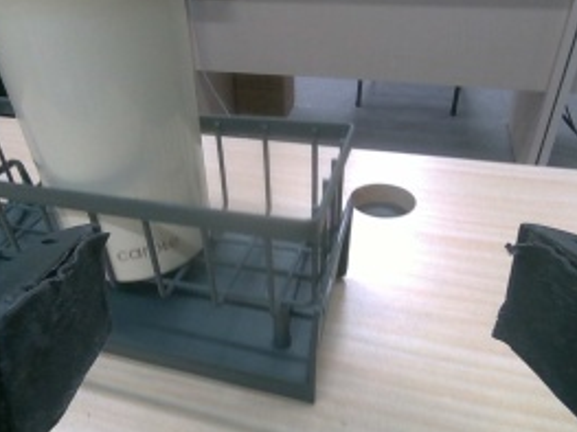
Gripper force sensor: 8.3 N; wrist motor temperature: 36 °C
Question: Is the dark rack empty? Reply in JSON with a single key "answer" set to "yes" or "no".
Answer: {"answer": "no"}

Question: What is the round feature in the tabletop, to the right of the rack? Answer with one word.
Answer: Hole

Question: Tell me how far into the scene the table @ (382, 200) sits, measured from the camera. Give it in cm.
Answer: 38.8 cm

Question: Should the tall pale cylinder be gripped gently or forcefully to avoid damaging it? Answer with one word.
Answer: Gently

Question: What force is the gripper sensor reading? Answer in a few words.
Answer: 8.3 N

